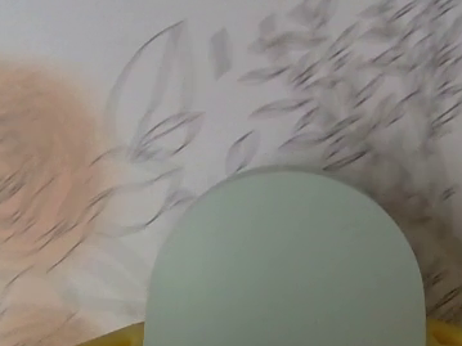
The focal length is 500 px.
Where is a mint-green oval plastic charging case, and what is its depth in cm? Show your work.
Pixel: (286, 322)
Edge pixels: (147, 316), (424, 316)
Size in pixels = 424 - 147 = 277 px
Physical size ~ 4.0 cm
Depth = focal length * physical size / size in pixels = 500 * 4.0 / 277 = 7.2 cm
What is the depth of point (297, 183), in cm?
7.3
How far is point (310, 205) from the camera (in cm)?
7.2
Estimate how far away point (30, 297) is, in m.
0.097
